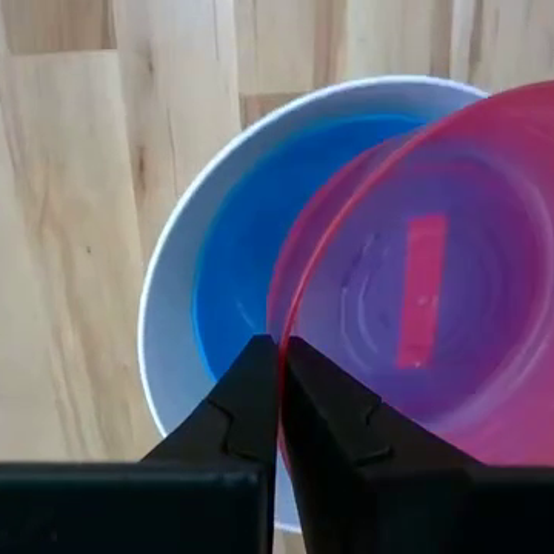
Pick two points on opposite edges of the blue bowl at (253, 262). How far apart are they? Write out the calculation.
True span ≈ 10.8 cm
Edges: (137, 353), (396, 75)
Span in pixels = √((396 - 137)² + (353 - 75)²) = 380 px
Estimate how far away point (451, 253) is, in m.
0.14
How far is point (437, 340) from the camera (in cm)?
15.2
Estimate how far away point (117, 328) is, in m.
0.21
